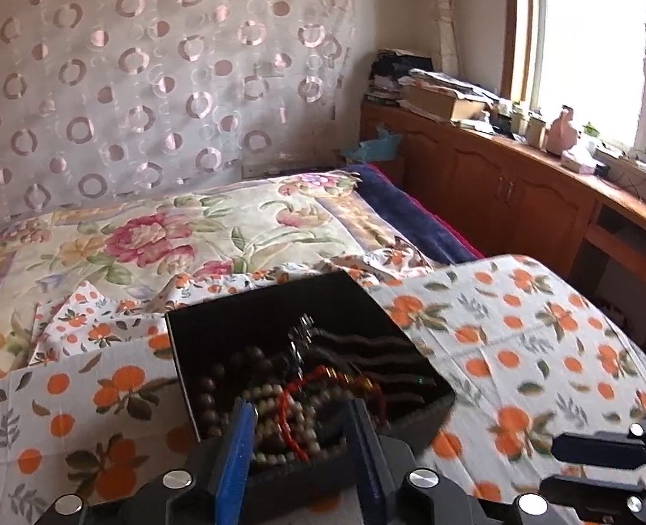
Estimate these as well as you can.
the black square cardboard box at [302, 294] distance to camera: 10 inches
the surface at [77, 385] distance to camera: 9 inches
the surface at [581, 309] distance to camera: 13 inches
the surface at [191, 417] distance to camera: 6 inches
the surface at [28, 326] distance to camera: 24 inches
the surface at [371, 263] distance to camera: 32 inches
